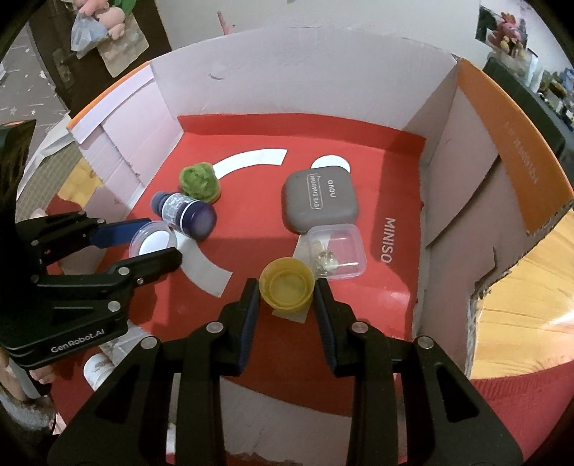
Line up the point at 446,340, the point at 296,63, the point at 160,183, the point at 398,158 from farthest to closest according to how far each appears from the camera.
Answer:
the point at 160,183 > the point at 398,158 > the point at 296,63 > the point at 446,340

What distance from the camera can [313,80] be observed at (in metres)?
0.141

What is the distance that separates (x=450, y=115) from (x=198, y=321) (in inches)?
8.91

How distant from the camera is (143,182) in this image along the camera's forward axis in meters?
0.195

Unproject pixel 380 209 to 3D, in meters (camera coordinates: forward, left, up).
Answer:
(0.150, -0.070, 0.014)

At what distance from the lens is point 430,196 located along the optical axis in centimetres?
14.0

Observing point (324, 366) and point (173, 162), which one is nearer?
point (324, 366)

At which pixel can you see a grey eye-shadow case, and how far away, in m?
(319, 204), 0.137 m

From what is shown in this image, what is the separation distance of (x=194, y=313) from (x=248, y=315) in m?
0.065

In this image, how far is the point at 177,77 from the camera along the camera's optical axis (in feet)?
0.532

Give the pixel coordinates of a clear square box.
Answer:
[338,248]

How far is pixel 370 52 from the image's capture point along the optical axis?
105 millimetres

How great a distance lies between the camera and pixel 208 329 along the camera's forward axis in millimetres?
71

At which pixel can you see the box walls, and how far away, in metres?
[448,171], 0.115 metres

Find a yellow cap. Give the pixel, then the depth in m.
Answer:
[287,284], 0.116 m

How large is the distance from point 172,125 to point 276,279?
0.216 meters

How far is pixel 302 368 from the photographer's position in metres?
0.104

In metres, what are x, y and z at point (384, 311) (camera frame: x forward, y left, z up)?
(0.114, -0.058, -0.048)

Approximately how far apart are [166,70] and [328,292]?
0.240 m

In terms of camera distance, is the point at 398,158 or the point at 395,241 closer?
the point at 395,241

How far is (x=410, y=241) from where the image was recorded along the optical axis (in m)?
0.135
